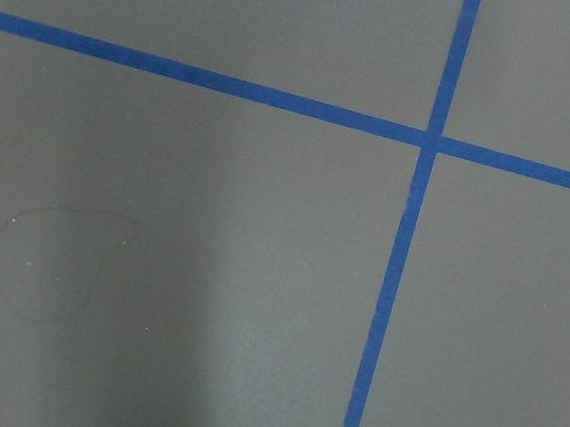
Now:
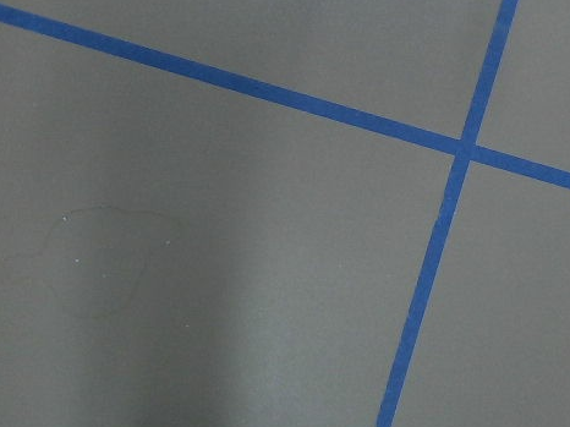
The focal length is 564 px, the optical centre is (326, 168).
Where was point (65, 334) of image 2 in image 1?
[19, 340]
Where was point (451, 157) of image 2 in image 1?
[417, 149]
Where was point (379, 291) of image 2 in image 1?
[345, 288]
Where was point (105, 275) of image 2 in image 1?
[59, 278]
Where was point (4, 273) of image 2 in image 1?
out of view
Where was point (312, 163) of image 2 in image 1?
[273, 157]
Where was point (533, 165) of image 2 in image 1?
[502, 156]
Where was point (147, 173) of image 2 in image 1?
[100, 171]
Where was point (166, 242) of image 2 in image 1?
[123, 243]
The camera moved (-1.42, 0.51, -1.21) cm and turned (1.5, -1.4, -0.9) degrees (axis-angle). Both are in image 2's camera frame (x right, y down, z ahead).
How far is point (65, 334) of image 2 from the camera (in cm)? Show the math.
Same point in image 1: (19, 340)
Lens distortion: small
Corrected for the turn = (19, 340) rotated by (-1.5, 1.4, 0.9) degrees = (31, 349)
Shift in x = 31 - 65 = -34 px
Pixels from centre = 31 - 326 = -295 px
Depth = (focal length · move right - pixels from centre · move ahead) / shift = (564 · (-1.42) - (-295) · (-1.21)) / (-34) = (-800.88 - 356.95) / (-34) = -1157.83 / (-34) = 34.1 cm
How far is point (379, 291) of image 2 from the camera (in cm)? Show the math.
Same point in image 1: (345, 288)
Lens distortion: small
Corrected for the turn = (345, 288) rotated by (-1.5, 1.4, 0.9) degrees = (357, 304)
Shift in x = 357 - 379 = -22 px
Pixels from centre = 357 - 326 = 31 px
Depth = (focal length · move right - pixels from centre · move ahead) / shift = (564 · (-1.42) - 31 · (-1.21)) / (-22) = (-800.88 - (-37.51)) / (-22) = -763.37 / (-22) = 34.7 cm
